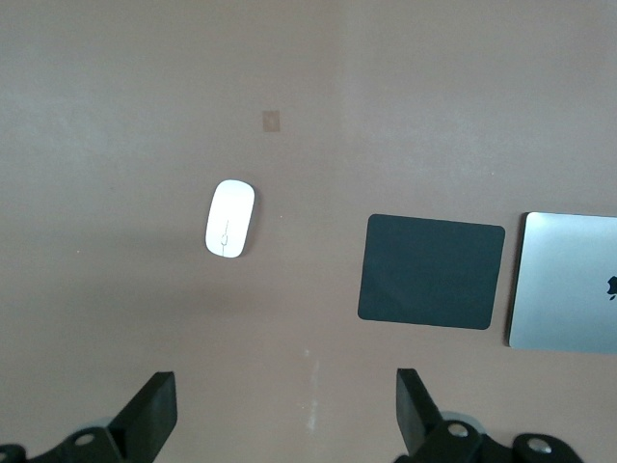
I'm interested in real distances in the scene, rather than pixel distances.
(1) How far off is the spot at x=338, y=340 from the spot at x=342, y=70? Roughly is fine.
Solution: 0.40 metres.
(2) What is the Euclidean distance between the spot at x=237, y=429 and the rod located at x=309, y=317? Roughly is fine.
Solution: Rod not found.
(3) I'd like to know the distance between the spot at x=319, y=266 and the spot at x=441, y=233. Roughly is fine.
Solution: 0.19 metres.
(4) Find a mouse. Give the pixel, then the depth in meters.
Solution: x=230, y=218, 0.53 metres
